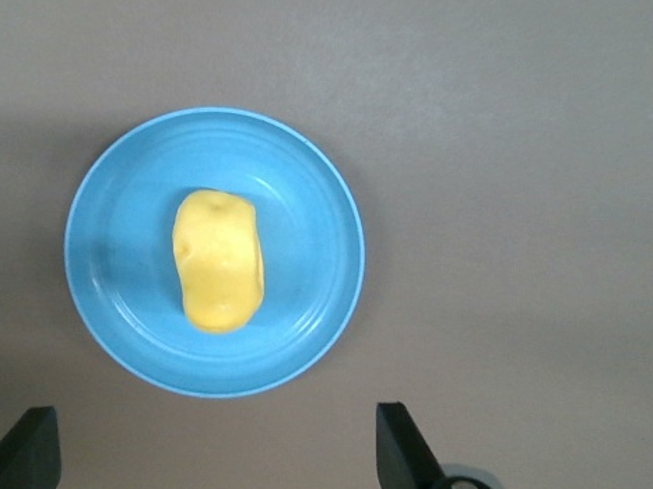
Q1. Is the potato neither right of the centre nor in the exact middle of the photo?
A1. yes

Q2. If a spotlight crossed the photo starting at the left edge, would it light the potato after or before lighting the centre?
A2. before

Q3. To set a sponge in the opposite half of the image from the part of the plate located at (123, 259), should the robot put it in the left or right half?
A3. right

